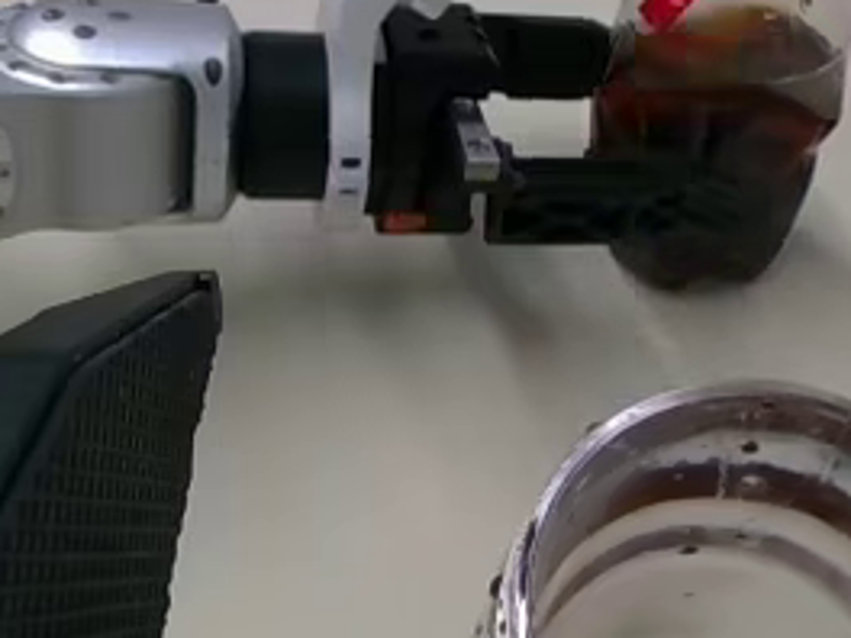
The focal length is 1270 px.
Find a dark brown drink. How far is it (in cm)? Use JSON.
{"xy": [730, 95], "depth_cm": 35.8}
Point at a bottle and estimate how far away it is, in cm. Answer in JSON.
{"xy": [736, 14], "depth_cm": 34.8}
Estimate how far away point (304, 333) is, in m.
0.39
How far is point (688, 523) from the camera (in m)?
0.16
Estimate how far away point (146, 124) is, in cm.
32.4
